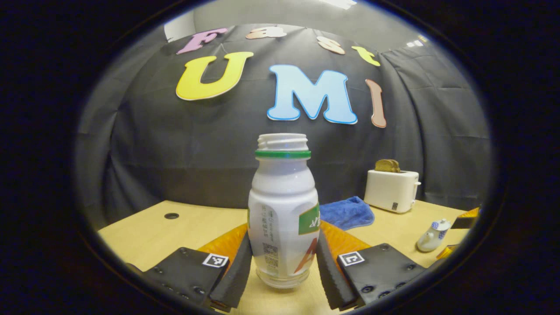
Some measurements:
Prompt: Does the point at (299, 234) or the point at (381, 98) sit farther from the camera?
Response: point at (381, 98)

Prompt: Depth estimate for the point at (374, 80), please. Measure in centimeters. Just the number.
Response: 55.1

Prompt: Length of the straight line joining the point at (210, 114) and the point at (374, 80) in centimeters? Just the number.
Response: 90.3

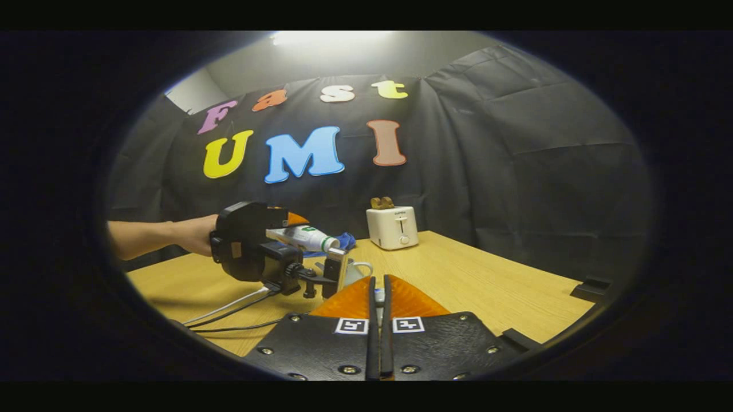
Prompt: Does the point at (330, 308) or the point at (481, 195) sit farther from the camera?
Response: point at (481, 195)

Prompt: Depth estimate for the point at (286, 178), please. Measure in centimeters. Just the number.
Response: 76.3

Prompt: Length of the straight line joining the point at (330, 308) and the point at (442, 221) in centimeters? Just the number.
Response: 80.3

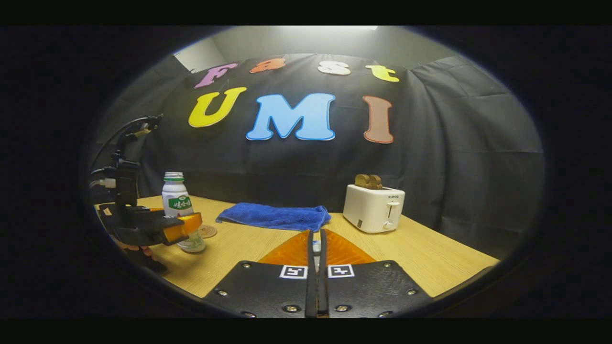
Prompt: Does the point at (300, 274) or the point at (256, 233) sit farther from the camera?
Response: point at (256, 233)

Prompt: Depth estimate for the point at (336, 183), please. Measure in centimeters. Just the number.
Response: 63.6

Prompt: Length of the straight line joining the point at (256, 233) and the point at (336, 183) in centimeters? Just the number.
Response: 39.8

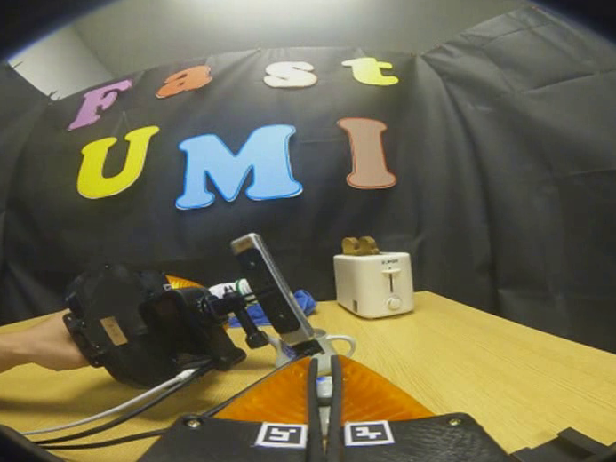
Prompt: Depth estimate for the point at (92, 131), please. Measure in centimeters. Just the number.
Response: 88.6

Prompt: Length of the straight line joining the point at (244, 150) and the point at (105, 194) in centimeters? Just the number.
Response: 51.4

